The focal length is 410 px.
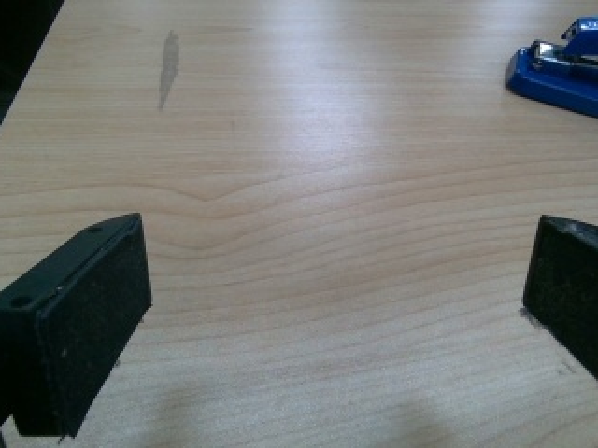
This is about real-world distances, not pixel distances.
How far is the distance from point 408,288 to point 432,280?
10mm

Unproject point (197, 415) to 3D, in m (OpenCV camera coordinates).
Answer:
(-0.027, 0.052, 0.108)

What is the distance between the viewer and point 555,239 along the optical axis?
3.35 inches

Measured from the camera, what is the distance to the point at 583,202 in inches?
7.09

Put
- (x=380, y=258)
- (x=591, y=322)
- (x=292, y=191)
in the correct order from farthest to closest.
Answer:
1. (x=292, y=191)
2. (x=380, y=258)
3. (x=591, y=322)

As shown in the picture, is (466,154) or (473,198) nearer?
(473,198)

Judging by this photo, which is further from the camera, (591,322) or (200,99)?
(200,99)

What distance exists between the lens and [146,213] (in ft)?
0.507

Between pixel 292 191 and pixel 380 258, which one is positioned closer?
pixel 380 258

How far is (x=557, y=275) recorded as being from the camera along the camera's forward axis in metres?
0.086

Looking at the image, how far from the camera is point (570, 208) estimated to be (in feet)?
0.581

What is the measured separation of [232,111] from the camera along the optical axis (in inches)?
8.05

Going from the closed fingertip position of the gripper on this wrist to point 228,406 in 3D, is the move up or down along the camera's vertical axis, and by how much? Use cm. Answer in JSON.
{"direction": "down", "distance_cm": 4.3}

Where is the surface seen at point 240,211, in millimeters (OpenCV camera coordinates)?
(-23, -5, 159)

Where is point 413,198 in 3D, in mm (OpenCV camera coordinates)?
(49, -11, 173)

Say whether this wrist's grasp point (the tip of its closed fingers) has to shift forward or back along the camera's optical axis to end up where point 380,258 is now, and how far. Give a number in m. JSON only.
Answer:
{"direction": "forward", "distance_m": 0.036}

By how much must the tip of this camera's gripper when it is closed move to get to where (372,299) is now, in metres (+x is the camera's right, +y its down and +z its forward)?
(0.016, 0.018, 0.024)

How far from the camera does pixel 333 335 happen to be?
0.128 meters

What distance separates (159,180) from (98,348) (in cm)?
10.7

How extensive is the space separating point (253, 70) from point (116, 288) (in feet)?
0.615

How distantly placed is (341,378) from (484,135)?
0.503 feet

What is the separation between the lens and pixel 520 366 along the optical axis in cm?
12.6

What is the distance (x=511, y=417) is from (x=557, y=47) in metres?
0.223

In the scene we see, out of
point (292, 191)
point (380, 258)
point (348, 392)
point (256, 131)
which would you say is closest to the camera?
point (348, 392)

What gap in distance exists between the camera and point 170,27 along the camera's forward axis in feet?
0.863

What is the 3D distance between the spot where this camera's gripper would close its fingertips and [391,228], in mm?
54

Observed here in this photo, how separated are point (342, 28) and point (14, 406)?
28.7 cm
